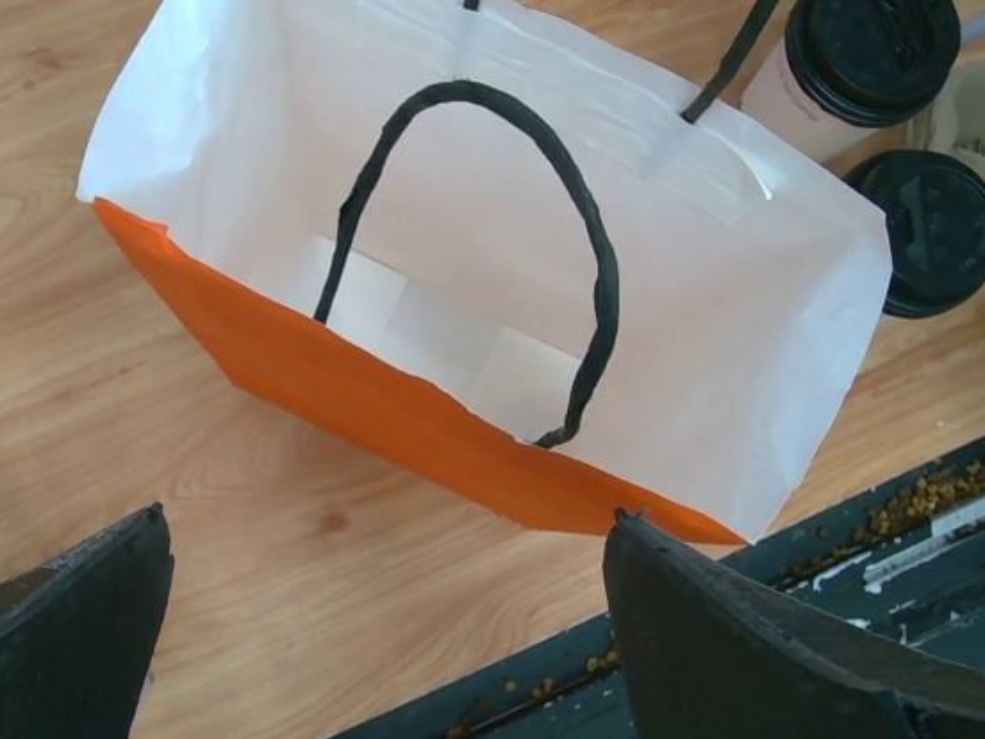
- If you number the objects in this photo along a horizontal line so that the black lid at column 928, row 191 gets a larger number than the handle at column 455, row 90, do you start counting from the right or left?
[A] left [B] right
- [A] left
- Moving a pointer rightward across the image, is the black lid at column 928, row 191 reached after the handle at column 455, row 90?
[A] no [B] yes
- [B] yes
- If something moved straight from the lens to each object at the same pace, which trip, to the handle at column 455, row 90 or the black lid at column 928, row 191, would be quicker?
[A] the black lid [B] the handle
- [B] the handle
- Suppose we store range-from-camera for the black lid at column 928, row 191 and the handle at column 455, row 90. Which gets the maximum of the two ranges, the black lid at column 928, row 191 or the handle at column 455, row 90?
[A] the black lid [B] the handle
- [A] the black lid
